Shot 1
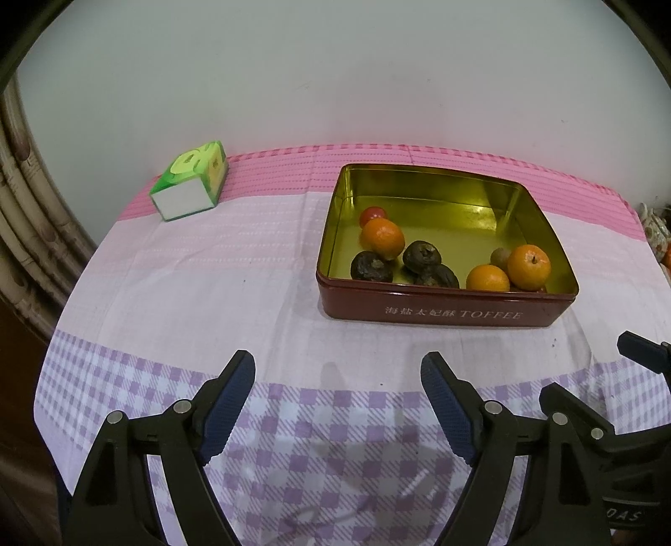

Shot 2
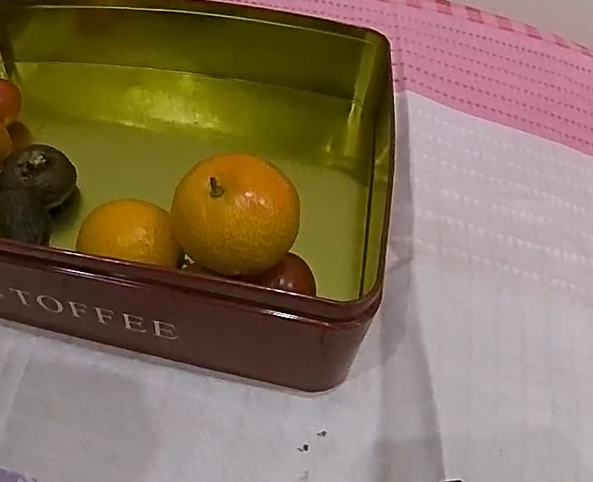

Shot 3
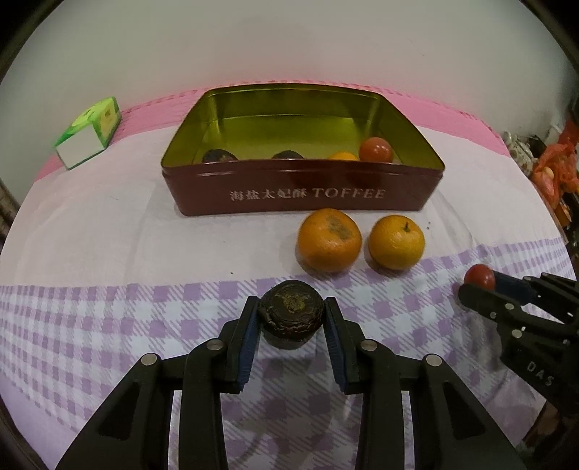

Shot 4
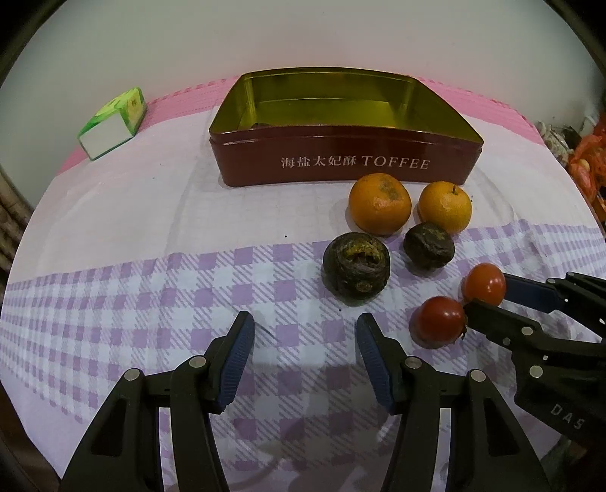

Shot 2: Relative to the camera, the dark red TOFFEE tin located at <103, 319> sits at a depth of 7 inches.
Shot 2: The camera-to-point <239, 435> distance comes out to 7 inches.
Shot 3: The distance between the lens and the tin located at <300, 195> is 7 inches.
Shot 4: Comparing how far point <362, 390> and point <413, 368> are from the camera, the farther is point <362, 390>.
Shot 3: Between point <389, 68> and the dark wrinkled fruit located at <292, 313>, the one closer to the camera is the dark wrinkled fruit located at <292, 313>.
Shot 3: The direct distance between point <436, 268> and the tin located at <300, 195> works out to 5 inches.
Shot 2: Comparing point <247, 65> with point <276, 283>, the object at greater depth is point <247, 65>.
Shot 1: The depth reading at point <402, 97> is 13 inches.
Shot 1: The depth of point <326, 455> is 6 inches.
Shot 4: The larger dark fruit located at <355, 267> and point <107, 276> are 8 inches apart.
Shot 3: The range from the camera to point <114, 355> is 4 inches.
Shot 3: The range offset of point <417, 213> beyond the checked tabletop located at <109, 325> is 3 inches.
